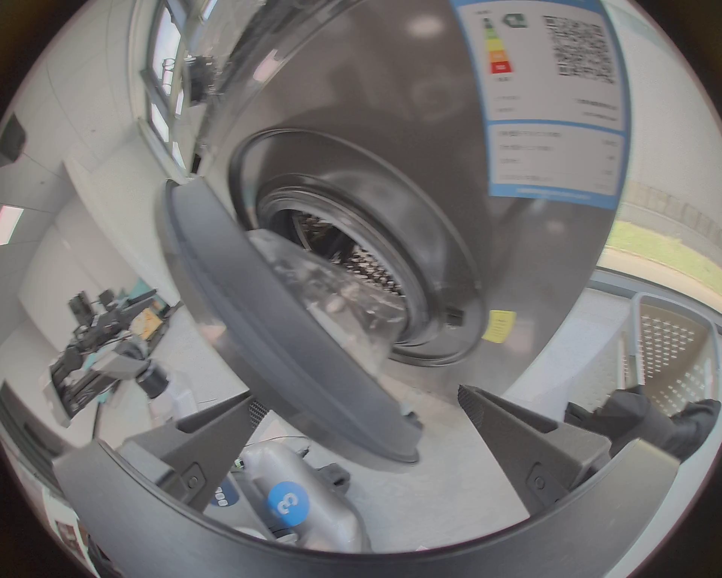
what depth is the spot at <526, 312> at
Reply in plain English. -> 12.4 cm, roughly.
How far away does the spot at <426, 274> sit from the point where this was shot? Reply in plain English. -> About 17.3 cm from the camera.
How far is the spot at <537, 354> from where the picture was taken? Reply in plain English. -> The camera is 14.8 cm from the spot at <537, 354>.
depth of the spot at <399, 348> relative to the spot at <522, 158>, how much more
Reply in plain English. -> Approximately 29.3 cm.
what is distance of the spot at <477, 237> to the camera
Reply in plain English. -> 10.9 cm from the camera.
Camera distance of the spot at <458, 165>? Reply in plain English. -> The spot at <458, 165> sits about 8.4 cm away.
